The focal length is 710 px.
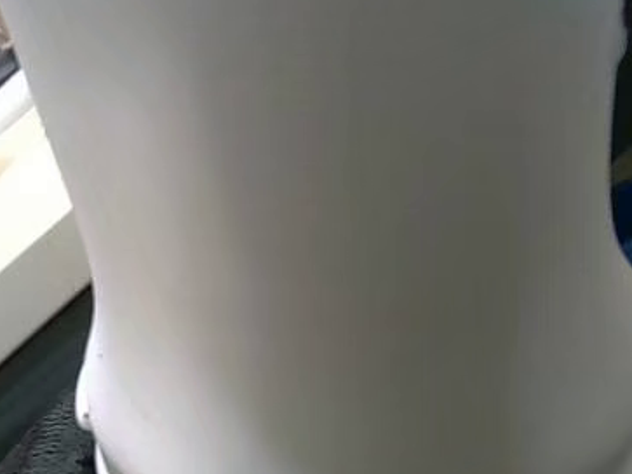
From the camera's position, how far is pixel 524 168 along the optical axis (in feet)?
0.183

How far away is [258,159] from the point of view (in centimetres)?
5.3

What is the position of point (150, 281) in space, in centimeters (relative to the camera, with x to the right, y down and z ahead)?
(-1.4, 0.4, 6.1)

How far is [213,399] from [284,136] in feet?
0.078

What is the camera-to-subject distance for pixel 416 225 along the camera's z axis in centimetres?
5.5

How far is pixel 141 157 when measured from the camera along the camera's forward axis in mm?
56

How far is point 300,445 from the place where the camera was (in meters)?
0.059

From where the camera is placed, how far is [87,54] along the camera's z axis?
5.3cm

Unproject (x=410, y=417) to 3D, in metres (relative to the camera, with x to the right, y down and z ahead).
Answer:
(0.008, 0.016, 0.059)

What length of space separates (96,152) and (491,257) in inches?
1.31

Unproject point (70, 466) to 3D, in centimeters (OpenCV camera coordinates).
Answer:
(-2.3, 2.1, 6.3)

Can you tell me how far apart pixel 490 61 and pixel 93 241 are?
3.7 cm

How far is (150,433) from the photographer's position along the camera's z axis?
0.194 feet

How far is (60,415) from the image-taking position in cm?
7.2

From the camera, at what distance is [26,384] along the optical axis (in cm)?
28.8

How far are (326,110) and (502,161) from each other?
0.047ft

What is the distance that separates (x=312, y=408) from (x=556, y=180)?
0.028 m
